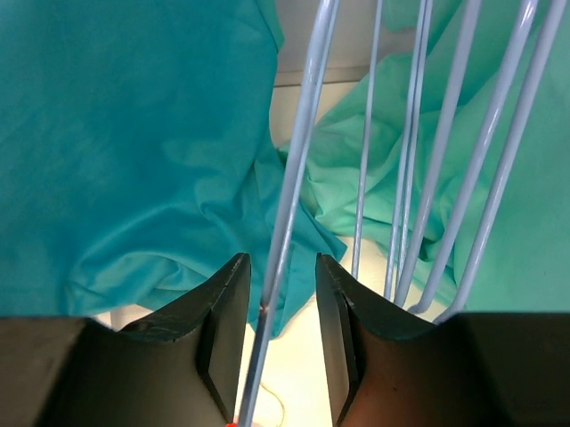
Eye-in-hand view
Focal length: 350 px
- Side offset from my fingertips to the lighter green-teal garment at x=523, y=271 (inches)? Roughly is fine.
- About 8 in to the right, I think.
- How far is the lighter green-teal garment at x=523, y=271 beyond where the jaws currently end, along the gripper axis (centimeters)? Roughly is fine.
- Approximately 7 cm.
